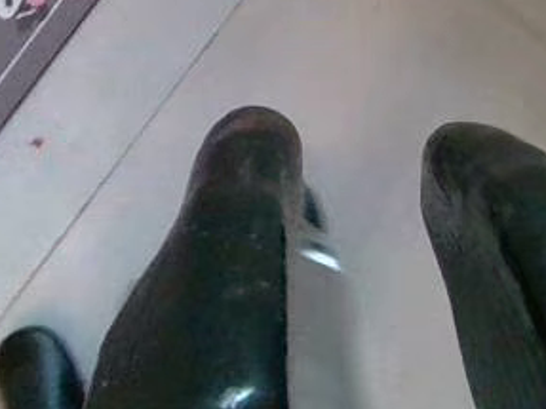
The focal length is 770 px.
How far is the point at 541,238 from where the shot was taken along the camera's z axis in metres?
0.07

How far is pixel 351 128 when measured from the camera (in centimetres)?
63.1

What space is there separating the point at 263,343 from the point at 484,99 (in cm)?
59.4

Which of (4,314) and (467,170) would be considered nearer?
(467,170)

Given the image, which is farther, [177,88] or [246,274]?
[177,88]

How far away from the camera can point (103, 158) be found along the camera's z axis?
0.65m

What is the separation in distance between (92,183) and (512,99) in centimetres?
35.7

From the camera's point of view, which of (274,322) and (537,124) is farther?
(537,124)

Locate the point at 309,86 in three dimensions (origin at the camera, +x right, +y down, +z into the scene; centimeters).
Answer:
(3.0, -9.9, 63.1)

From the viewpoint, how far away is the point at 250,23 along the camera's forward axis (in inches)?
24.86

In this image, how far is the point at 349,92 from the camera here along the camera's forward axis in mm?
629

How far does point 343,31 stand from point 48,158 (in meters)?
0.27

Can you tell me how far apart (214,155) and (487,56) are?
574 millimetres

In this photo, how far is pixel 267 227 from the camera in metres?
0.07

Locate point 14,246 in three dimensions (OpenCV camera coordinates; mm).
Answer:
(-220, 34, 658)

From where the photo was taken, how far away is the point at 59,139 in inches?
25.53

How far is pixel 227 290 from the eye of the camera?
2.53 inches

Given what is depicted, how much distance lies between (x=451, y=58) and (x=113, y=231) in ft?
1.04

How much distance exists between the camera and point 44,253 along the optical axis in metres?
0.66

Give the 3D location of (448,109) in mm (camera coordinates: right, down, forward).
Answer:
(144, -79, 624)

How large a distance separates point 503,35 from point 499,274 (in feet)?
1.94
